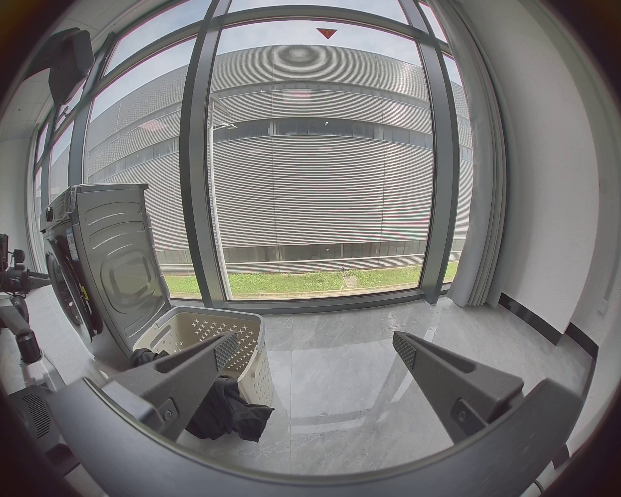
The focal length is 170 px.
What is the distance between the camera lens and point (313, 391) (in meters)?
0.536

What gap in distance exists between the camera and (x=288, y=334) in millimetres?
852

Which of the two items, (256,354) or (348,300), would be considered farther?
(348,300)

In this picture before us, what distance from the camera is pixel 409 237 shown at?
1031mm

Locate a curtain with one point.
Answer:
[479, 194]

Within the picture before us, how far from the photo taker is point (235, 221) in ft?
2.994

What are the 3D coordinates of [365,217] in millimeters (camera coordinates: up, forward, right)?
(184, 968, 323)

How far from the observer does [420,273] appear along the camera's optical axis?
1119 mm

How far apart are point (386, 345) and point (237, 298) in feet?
3.120

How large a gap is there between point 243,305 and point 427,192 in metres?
1.426

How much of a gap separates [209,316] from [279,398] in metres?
0.408

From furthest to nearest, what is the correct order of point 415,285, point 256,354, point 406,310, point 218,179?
point 415,285 > point 406,310 > point 218,179 > point 256,354

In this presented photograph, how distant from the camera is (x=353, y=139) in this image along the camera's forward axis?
825mm

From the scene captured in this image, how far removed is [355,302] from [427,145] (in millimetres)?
1142

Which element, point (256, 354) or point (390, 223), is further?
point (390, 223)

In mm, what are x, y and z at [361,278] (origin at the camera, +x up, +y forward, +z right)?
(-200, 1088, 336)

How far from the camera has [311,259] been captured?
1.019m

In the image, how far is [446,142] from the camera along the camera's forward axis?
0.744 meters
